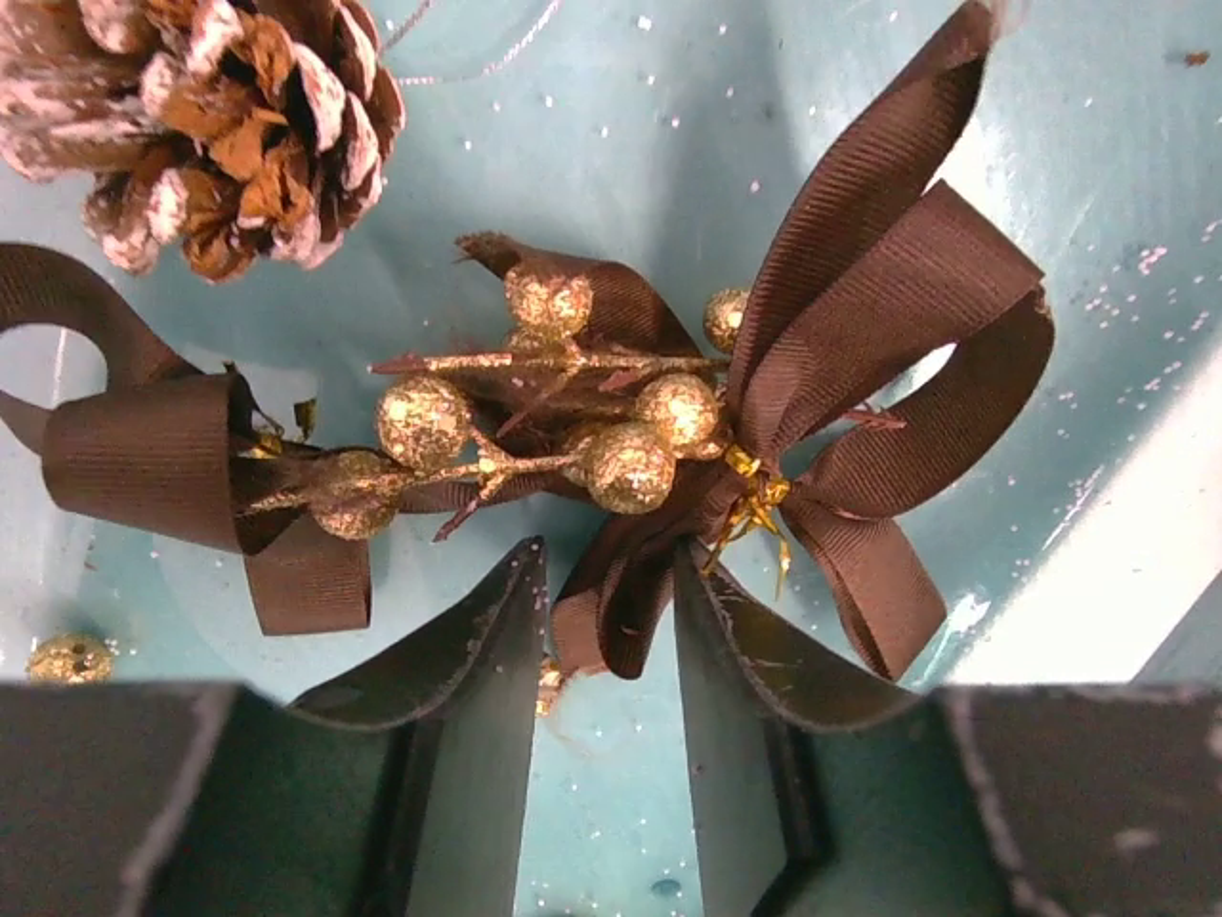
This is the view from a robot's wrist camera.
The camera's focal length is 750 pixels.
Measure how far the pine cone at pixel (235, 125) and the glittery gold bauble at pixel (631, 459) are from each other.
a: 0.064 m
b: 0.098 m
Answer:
a
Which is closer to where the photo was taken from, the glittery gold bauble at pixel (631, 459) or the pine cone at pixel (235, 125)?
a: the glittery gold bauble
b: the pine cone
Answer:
b
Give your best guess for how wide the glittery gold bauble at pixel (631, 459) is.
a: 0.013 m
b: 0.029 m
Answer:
a
